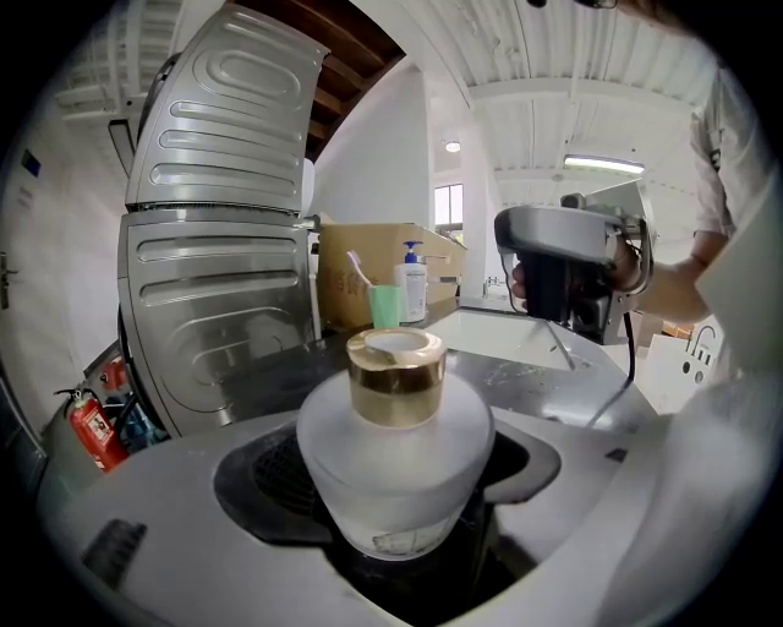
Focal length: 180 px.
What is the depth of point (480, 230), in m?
1.662
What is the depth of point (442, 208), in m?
4.986
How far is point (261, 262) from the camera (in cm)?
42.8
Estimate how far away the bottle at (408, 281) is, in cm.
45.9
